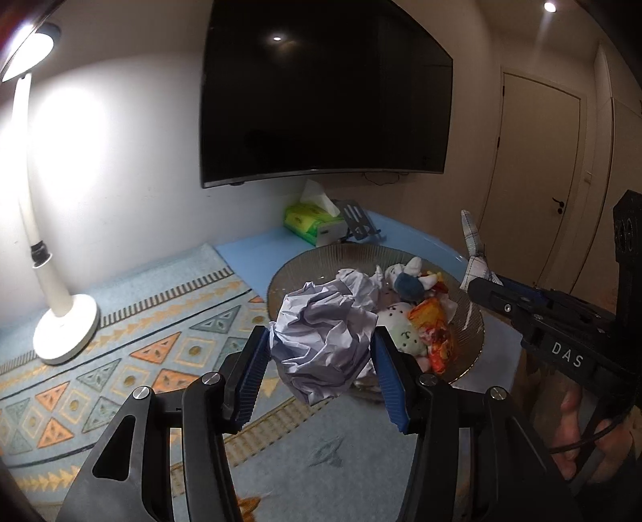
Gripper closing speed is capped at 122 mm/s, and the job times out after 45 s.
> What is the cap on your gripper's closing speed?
The gripper's closing speed is capped at 122 mm/s.
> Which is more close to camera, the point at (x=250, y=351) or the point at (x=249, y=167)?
The point at (x=250, y=351)
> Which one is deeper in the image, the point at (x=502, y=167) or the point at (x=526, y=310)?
The point at (x=502, y=167)
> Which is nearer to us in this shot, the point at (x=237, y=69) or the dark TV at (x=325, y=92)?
The point at (x=237, y=69)
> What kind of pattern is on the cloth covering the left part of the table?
Geometric diamonds and triangles
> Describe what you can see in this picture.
A black gripper holds a crumpled ball of white paper over a covered table with a bowl of small items, a tissue pack and a white lamp, with a TV on the wall behind.
